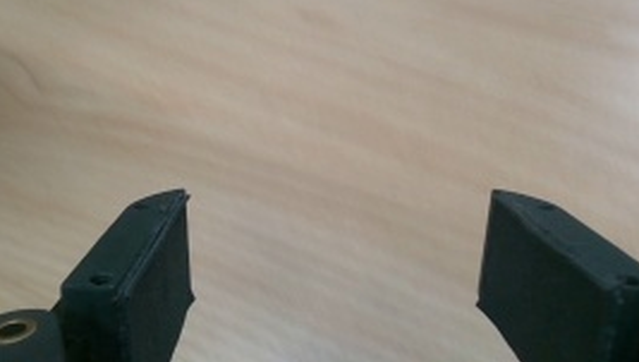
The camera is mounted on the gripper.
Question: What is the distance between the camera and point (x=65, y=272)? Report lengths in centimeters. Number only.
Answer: 16.3

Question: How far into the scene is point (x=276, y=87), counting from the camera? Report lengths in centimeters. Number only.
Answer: 22.6

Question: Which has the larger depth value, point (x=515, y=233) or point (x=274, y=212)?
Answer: point (x=274, y=212)

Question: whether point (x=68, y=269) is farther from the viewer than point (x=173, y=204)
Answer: Yep.

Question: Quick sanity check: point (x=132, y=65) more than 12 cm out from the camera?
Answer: Yep.

